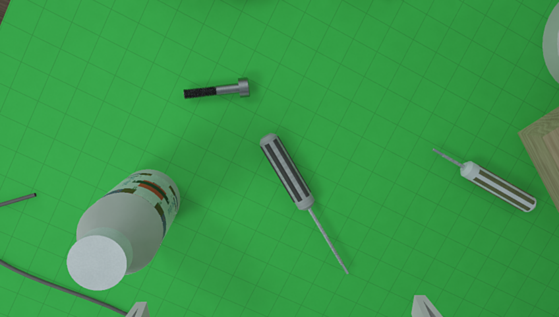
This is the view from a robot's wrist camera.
### Can you tell me whether the bolt at (220, 90) or the bottle at (123, 230) is closer to the camera?
A) the bottle
B) the bolt
A

### Depth estimate for the screwdriver at (293, 181), please.
A) 57.3 in
B) 13.5 in
C) 21.9 in
D) 35.4 in
B

### Tell me how far into the scene point (480, 244) sits, measured from the camera.
A) 15.1 in
B) 30.4 in
C) 61.3 in
A

### What distance is point (367, 123) from the camera at?
A) 6.8 in
B) 3.3 in
C) 14.1 in
C

### Distance, point (275, 285) to the screwdriver at (293, 181)?
A) 3.8 in
B) 2.0 in
C) 13.7 in
D) 7.2 in
A

